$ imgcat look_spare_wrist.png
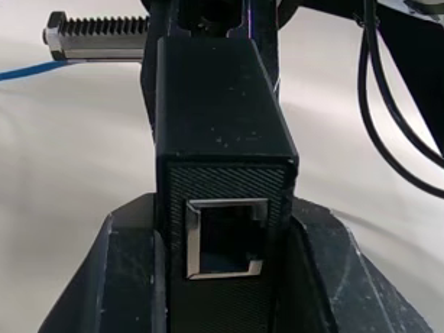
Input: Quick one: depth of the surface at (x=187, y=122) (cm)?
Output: 8.3 centimeters
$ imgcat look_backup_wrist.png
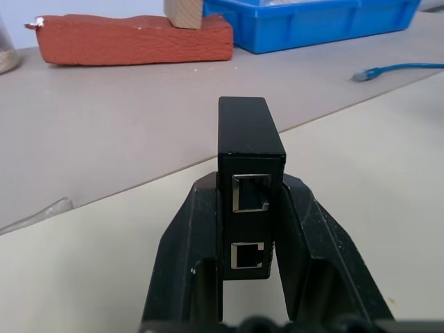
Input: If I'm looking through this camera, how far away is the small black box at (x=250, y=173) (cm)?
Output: 7.7 centimeters
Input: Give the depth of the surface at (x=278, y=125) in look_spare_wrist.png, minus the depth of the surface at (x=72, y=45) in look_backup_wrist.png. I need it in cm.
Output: -23.9 centimeters
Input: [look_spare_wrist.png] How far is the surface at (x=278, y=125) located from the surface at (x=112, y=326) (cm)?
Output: 3.8 centimeters
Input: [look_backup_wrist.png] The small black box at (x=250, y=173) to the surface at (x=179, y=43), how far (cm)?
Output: 31.7 centimeters
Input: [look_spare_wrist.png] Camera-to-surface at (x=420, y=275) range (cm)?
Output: 34.4 centimeters
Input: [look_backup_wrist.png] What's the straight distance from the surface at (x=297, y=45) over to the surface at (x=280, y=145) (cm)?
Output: 39.5 centimeters
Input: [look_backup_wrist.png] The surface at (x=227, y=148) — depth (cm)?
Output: 7.7 centimeters
